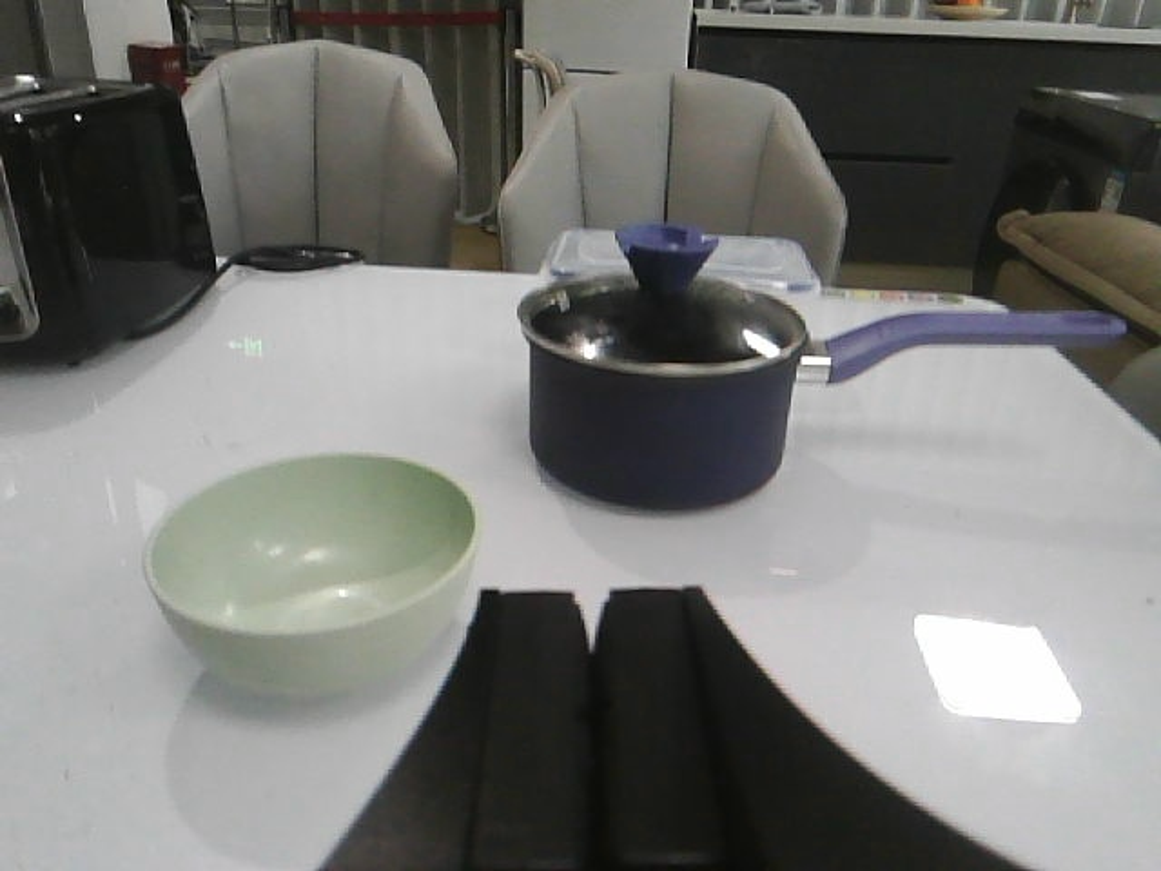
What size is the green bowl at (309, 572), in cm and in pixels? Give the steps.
True size: about 13.3 cm
Opposite edges: (166, 614), (476, 533)
Size in pixels = sqrt((476 - 166)^2 + (614 - 533)^2) = 320 px
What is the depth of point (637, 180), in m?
1.318
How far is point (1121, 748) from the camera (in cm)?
36.6
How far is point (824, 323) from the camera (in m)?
0.815
